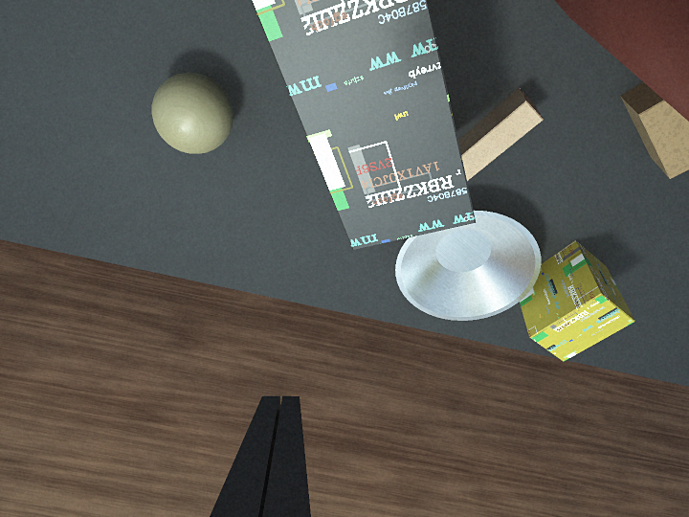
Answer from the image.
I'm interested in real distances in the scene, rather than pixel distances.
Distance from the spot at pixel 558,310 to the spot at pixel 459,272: 9.3 centimetres
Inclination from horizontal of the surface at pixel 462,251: 0 deg
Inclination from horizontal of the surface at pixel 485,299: 41 deg
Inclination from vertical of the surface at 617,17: 0 deg
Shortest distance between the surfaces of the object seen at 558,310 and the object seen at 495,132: 12.5 centimetres
